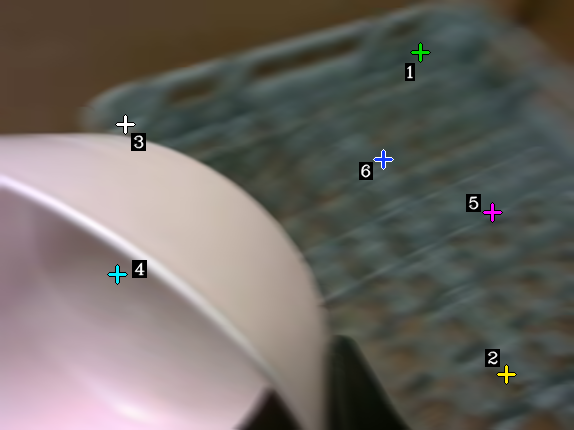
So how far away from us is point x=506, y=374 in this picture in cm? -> Estimated at 33.4 cm.
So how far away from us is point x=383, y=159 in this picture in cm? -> The depth is 44.5 cm.
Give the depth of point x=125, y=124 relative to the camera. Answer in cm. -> It's about 43.1 cm away.
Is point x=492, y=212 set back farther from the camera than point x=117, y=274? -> Yes.
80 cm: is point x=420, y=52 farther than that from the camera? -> No.
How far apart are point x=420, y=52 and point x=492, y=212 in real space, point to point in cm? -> About 23.4 cm.
